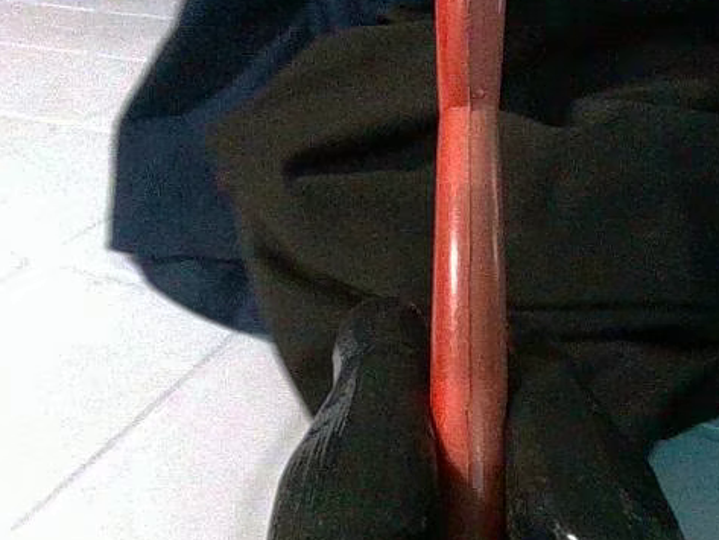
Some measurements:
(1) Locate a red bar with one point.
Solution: (467, 233)
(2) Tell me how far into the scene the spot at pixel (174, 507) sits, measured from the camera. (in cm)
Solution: About 18 centimetres.
